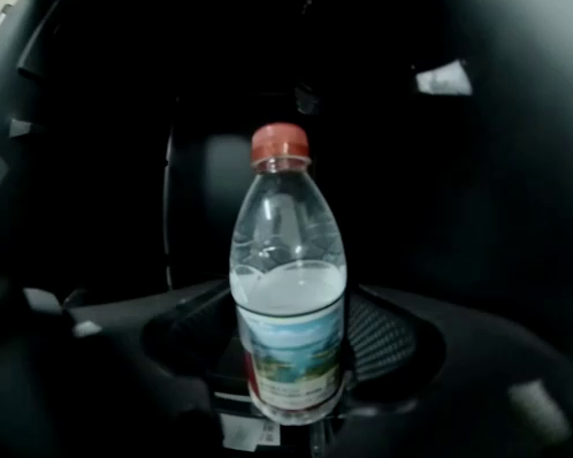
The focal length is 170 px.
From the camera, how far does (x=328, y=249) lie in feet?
0.247

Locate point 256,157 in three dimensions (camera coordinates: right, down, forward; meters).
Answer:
(-0.016, -0.038, 0.086)

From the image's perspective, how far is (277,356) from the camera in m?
0.073

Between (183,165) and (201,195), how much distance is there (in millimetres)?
68

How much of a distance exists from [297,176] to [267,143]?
24 mm

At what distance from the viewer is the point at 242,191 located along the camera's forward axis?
0.970 feet

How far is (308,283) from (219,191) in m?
0.274

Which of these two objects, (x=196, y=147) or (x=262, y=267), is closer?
(x=262, y=267)

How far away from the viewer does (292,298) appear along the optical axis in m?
0.070

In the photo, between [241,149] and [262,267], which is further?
[241,149]

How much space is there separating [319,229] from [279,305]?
0.119 feet

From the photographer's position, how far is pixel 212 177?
0.951ft

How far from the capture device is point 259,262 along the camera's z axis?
2.94 inches

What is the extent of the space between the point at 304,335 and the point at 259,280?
0.102 feet

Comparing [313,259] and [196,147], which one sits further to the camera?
[196,147]

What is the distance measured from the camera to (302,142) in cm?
8.4

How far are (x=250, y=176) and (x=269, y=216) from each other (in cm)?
23.7

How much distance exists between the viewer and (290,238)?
0.073 metres

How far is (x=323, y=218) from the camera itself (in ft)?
0.259

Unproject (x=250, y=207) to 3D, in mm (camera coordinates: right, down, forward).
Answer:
(-18, -10, 85)

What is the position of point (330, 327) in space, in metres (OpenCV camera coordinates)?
(0.020, 0.046, 0.076)
